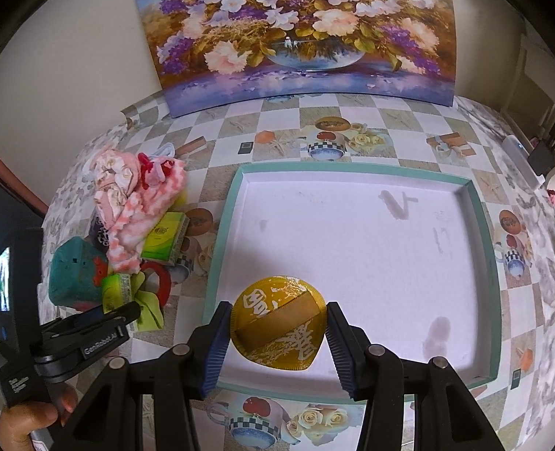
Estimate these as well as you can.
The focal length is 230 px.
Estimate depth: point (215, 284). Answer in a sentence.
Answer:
In camera coordinates, point (215, 284) has a depth of 0.202 m.
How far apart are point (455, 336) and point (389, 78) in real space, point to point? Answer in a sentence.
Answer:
In the real scene, point (455, 336) and point (389, 78) are separated by 0.416 m, point to point.
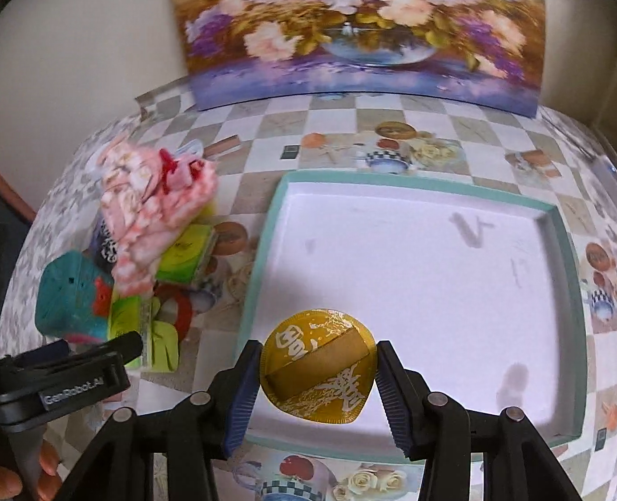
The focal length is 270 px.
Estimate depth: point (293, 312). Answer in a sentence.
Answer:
In camera coordinates, point (293, 312) has a depth of 0.220 m.
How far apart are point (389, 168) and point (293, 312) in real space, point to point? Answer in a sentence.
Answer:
In the real scene, point (389, 168) and point (293, 312) are separated by 0.185 m, point to point.
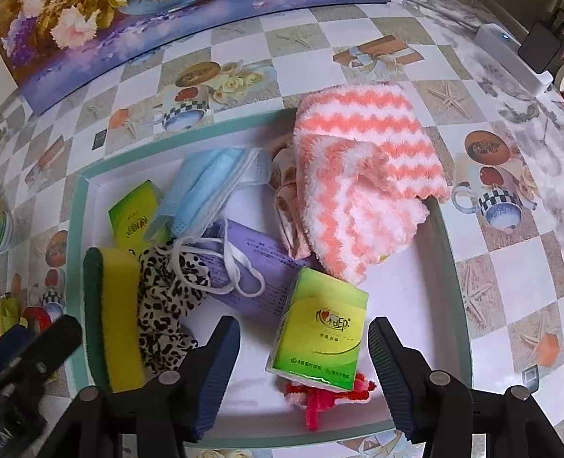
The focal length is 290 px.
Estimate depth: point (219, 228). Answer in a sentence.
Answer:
In camera coordinates, point (219, 228) has a depth of 0.192 m.
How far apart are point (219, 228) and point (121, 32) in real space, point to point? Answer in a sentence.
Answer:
In the real scene, point (219, 228) and point (121, 32) are separated by 0.345 m, point to point.
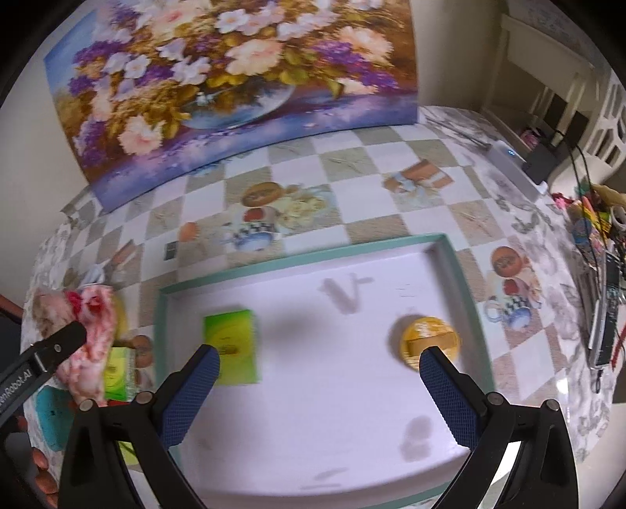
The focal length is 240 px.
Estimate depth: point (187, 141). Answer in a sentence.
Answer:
In camera coordinates, point (187, 141) has a depth of 0.283 m.
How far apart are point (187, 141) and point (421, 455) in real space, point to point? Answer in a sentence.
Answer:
In the real scene, point (187, 141) and point (421, 455) are separated by 0.480 m, point to point.
